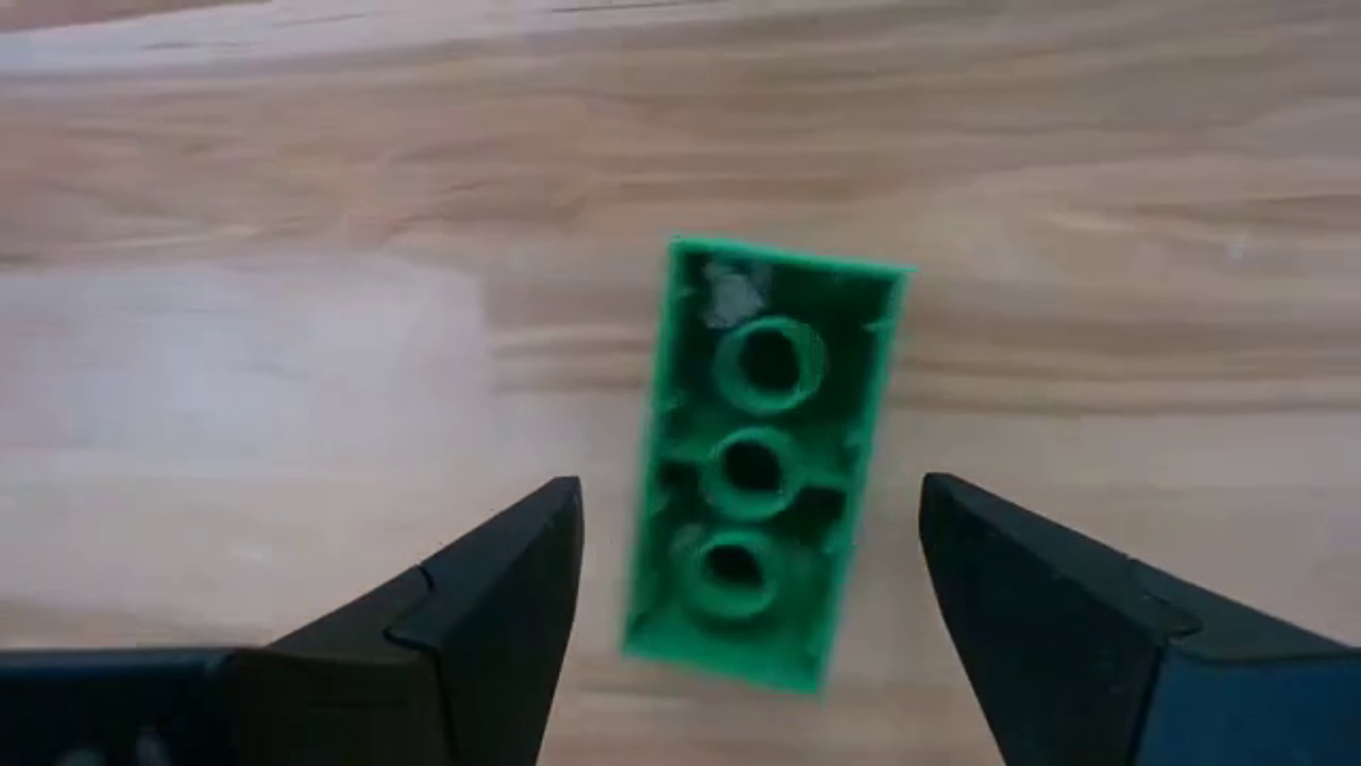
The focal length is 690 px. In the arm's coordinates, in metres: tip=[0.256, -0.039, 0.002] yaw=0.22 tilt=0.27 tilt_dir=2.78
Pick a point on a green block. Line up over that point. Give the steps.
Green block: at (755, 460)
Going straight down, the gripper lands at: (759, 502)
Gap right in the picture ≈ -0.002 m
Gap up in the picture ≈ 0.007 m
Picture right, in the arm's axes = (cos(yaw), sin(yaw)) = (cos(0.22), sin(0.22)) = (0.976, 0.218)
Picture up, in the arm's axes = (-sin(yaw), cos(yaw)) = (-0.218, 0.976)
Move = gap right × picture right + gap up × picture up = -0.002 × (0.976, 0.218) + 0.007 × (-0.218, 0.976) = (-0.003, 0.006) m
Goal = tip + move = (0.256, -0.039) + (-0.003, 0.006) = (0.253, -0.033) m
Length of the move = √((-0.003)² + 0.006²) = 0.007 m
Already lined up (within 0.02 m)? 0.007 < 0.02, so yes
